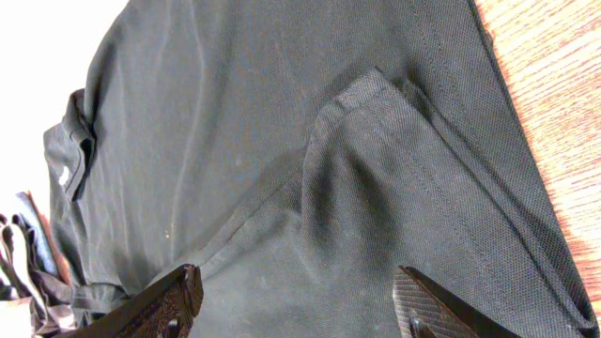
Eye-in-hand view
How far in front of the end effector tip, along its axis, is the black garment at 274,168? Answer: 0.111 metres
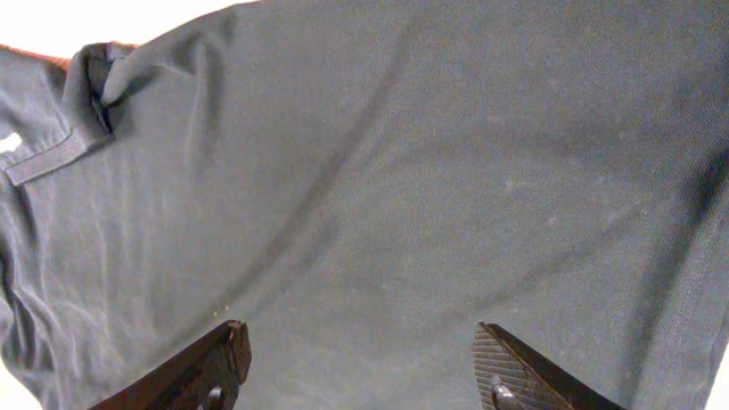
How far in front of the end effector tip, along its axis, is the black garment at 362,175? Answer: 0.125 metres
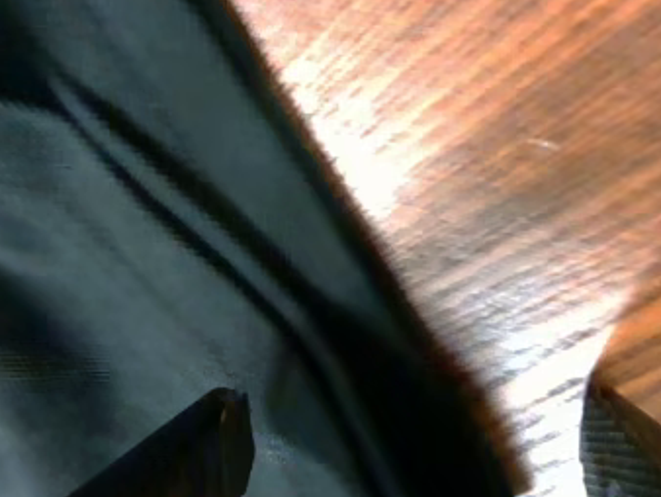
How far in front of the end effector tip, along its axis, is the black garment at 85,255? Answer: 0.022 metres
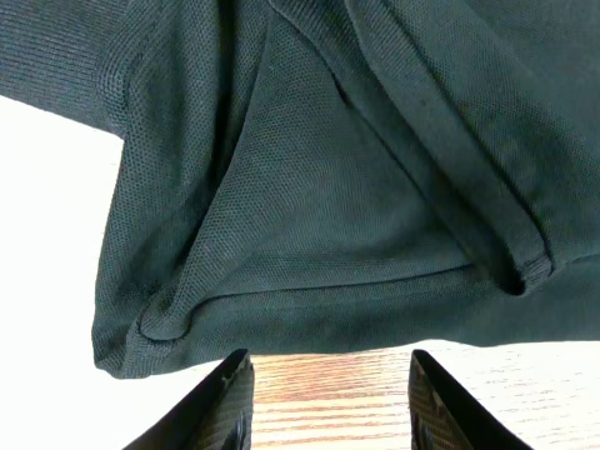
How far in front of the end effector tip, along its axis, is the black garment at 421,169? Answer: 0.070 metres
